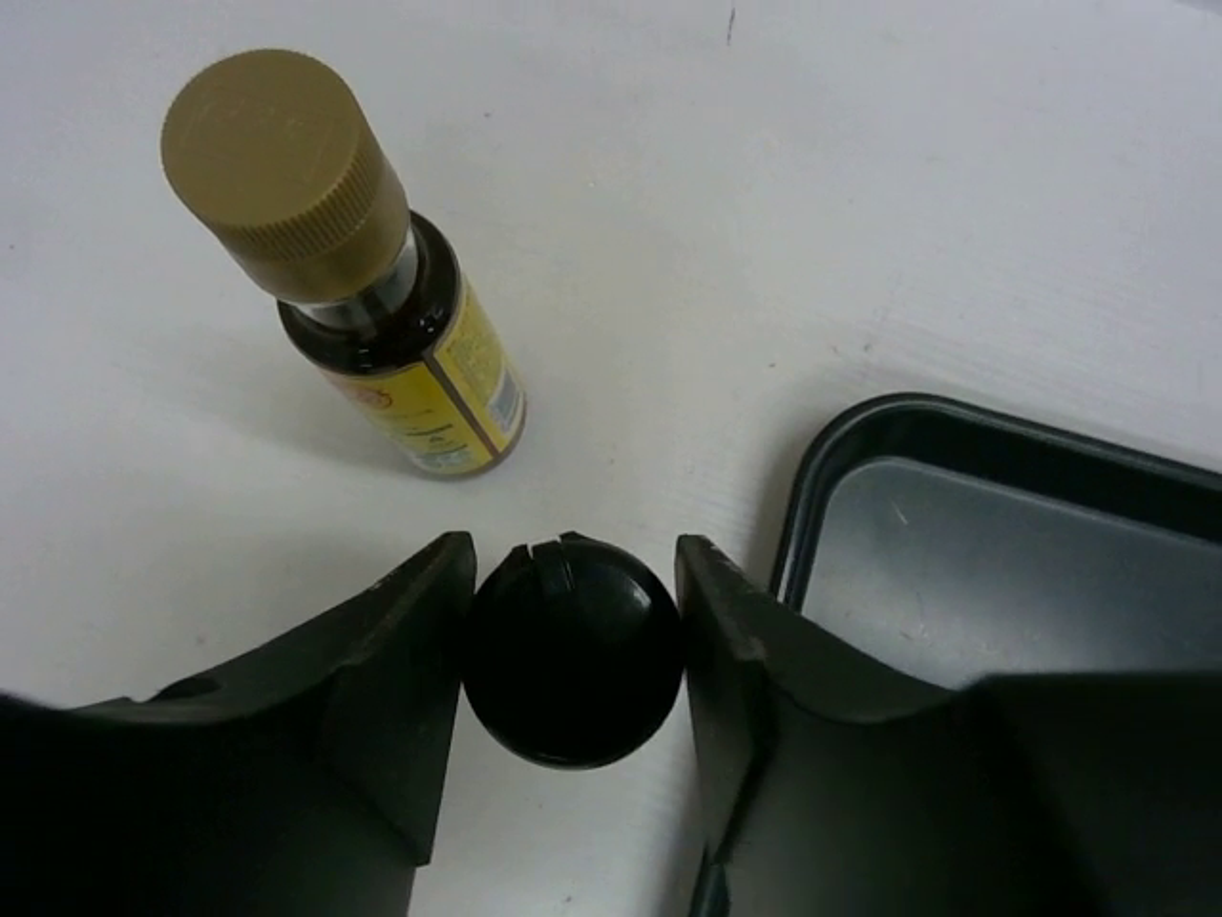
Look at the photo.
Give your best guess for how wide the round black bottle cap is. 3.7 centimetres
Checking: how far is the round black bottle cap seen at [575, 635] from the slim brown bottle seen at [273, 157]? 8.4 centimetres
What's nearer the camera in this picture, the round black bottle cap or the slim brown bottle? The slim brown bottle
